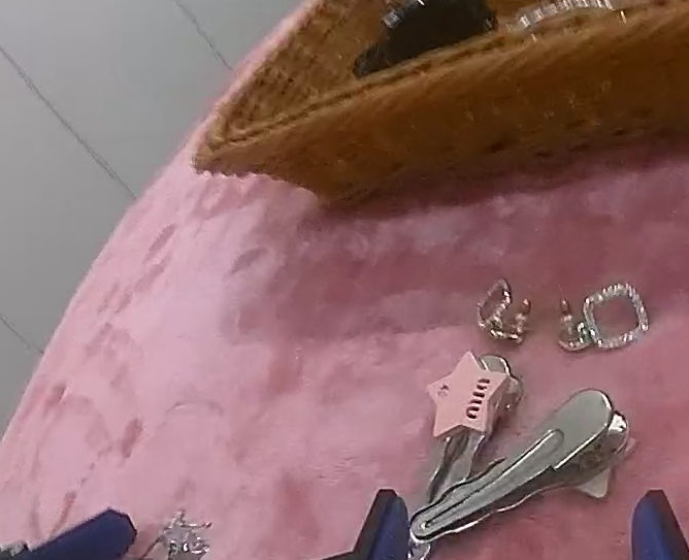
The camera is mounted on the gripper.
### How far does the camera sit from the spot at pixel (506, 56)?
Approximately 15.8 cm.

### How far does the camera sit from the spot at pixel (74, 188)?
Approximately 114.6 cm.

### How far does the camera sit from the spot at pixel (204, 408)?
Approximately 24.6 cm.

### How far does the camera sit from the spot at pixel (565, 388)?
Approximately 15.0 cm.

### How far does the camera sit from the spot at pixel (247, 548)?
Approximately 18.3 cm.

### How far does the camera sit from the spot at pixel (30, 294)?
Approximately 106.1 cm.

